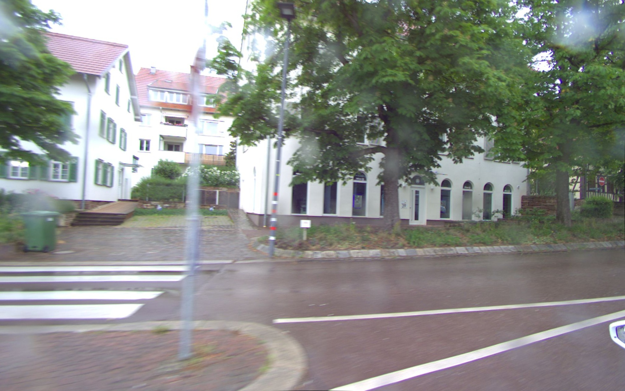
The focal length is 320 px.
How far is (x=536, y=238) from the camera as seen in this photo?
10810 mm

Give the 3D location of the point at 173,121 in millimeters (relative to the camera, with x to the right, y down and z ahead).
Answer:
(-14467, -7546, 32740)

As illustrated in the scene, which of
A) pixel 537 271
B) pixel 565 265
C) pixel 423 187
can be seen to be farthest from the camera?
pixel 423 187

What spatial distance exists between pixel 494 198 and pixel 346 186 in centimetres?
1084

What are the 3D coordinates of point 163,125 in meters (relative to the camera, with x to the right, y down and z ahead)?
(-15.30, -7.03, 32.45)

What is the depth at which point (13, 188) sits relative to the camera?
1609 cm

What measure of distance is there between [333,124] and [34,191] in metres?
14.1

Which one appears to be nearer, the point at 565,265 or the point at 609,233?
the point at 565,265

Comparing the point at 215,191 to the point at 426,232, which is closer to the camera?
the point at 426,232

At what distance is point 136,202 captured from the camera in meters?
19.0

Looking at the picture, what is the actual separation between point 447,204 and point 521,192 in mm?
6190

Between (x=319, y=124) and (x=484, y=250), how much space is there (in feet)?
21.1

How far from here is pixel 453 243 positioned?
380 inches

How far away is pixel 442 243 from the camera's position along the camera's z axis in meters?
9.61

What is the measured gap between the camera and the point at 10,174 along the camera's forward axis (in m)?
16.1

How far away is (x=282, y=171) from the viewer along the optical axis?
52.6 feet

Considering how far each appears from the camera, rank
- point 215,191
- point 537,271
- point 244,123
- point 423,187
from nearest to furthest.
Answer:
point 537,271
point 244,123
point 423,187
point 215,191

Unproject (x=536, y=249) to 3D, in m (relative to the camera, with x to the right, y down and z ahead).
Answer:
(6.72, 1.51, 9.72)

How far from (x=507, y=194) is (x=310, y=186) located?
1442 centimetres

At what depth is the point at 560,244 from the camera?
1055cm

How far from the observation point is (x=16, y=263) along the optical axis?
7330 millimetres

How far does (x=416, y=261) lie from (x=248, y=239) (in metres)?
5.32

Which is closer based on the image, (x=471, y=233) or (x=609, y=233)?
(x=471, y=233)
